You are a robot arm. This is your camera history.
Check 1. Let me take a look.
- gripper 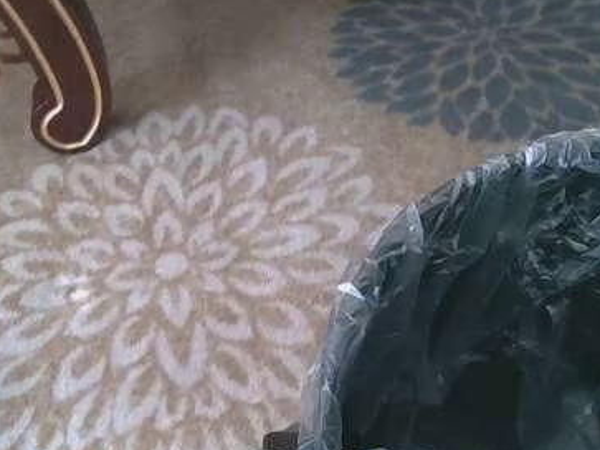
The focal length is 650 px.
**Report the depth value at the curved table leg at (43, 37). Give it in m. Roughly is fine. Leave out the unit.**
0.62

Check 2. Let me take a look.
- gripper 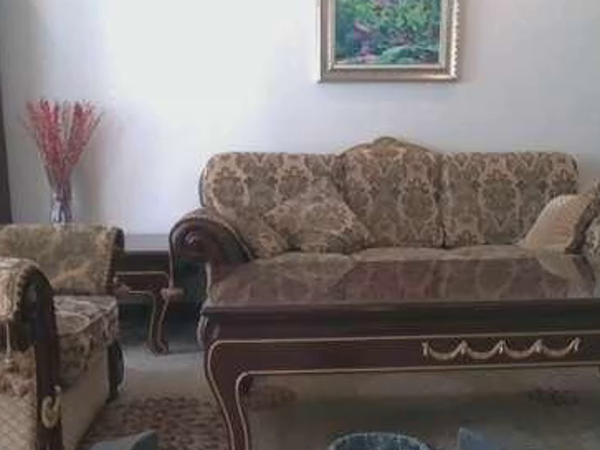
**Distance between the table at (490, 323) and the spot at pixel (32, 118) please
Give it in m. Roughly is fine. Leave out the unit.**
2.67

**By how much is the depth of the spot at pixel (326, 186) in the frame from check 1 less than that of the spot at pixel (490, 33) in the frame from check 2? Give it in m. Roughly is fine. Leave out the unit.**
3.18

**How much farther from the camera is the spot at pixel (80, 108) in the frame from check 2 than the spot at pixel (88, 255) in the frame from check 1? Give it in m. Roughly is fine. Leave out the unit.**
3.01

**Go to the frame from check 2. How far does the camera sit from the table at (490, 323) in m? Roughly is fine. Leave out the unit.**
1.82

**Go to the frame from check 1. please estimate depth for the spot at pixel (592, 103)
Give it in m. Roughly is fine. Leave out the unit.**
0.72

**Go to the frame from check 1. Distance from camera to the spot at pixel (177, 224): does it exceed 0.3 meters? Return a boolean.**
true

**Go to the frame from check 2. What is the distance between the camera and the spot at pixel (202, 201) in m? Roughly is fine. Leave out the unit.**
3.49

